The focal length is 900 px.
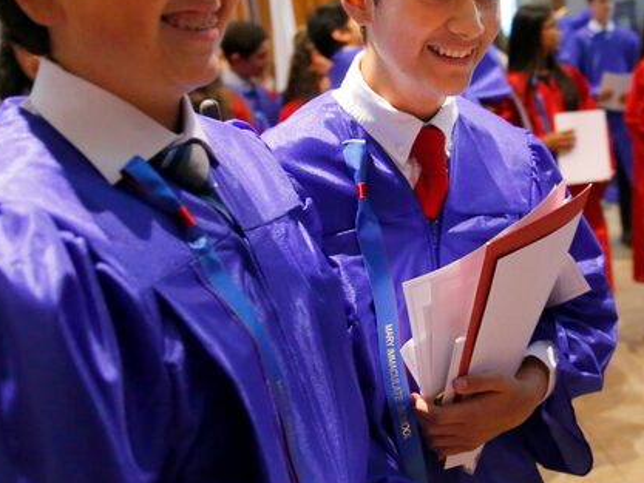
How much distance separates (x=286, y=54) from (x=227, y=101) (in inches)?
101

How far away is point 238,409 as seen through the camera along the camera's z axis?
0.75 meters

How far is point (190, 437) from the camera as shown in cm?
73

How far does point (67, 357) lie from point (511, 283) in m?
0.54

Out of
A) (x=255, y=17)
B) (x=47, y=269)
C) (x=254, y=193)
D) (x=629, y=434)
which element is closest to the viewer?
(x=47, y=269)

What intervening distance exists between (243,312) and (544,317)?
25.6 inches

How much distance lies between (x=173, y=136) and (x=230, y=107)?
2.35m

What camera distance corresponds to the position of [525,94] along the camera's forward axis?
3.85 m

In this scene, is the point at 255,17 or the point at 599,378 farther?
the point at 255,17

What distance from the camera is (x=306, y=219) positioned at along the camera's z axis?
3.66 ft

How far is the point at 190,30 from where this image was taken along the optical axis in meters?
0.78

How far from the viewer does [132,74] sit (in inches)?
30.1

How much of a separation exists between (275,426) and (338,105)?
2.13 ft

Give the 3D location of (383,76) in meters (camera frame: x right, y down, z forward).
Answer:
(0.09, -0.23, 1.27)

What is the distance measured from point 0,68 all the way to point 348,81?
4.41 ft

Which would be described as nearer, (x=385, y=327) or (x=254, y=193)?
(x=254, y=193)

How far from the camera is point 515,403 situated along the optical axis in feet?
3.74

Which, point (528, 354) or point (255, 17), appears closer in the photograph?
point (528, 354)

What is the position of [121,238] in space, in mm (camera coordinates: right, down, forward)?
(-154, -2, 717)

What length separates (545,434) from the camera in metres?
1.29

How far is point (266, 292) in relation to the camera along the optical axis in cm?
83

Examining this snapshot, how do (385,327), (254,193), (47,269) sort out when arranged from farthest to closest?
(385,327) > (254,193) > (47,269)

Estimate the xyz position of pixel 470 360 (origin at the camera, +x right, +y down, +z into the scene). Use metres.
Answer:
(0.18, 0.15, 1.08)
